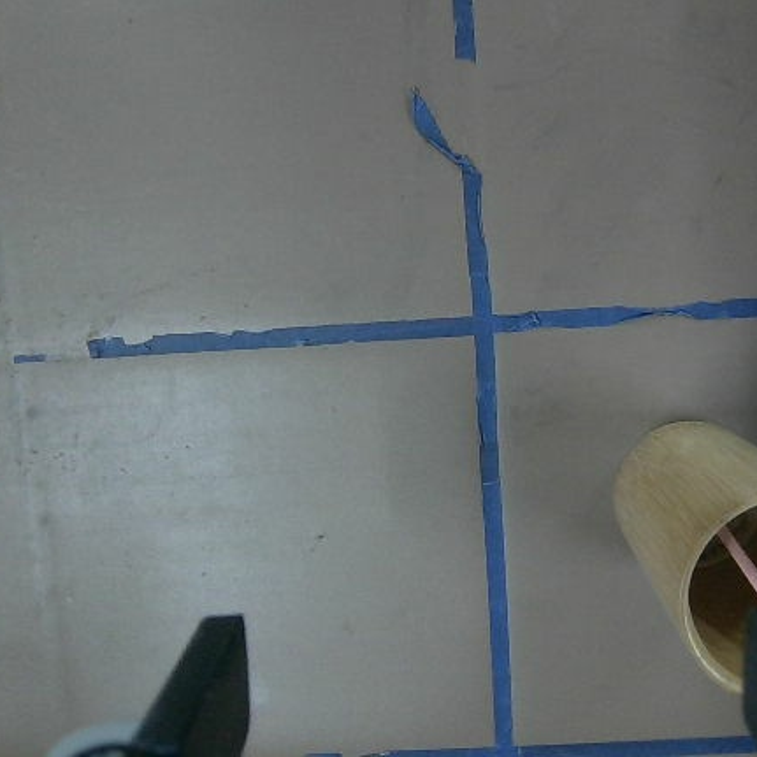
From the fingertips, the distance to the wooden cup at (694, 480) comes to 0.207 metres.
